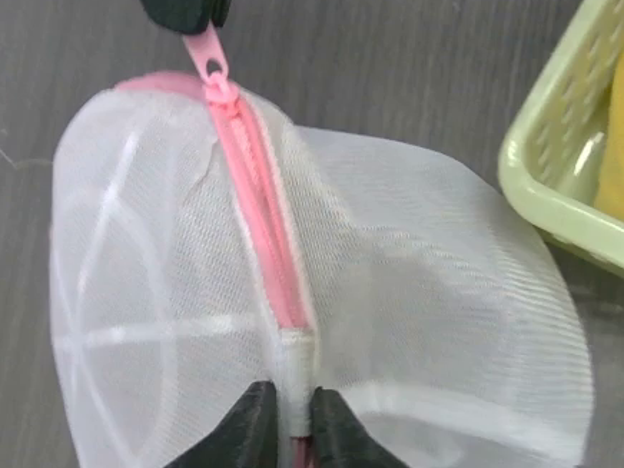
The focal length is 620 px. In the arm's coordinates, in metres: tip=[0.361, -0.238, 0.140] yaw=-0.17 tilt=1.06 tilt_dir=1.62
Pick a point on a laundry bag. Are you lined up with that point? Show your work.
Laundry bag: pixel (305, 258)
Spot straight below the gripper: (292, 399)
Offset right in the image ~ 0.003 m
Offset up in the image ~ 0.035 m
Image right, in the arm's axes = (cos(yaw), sin(yaw)) = (cos(-0.17), sin(-0.17)) = (0.986, -0.169)
Image up, in the arm's axes = (-sin(yaw), cos(yaw)) = (0.169, 0.986)
Move = offset right * image right + offset up * image up = 0.003 * (0.986, -0.169) + 0.035 * (0.169, 0.986) = (0.009, 0.034) m
Target = tip + move = (0.361, -0.238) + (0.009, 0.034) = (0.370, -0.204) m
Distance to move = sqrt(0.009**2 + 0.034**2) = 0.035 m
Lined up (within 0.02 m)? 0.035 >= 0.02, so no
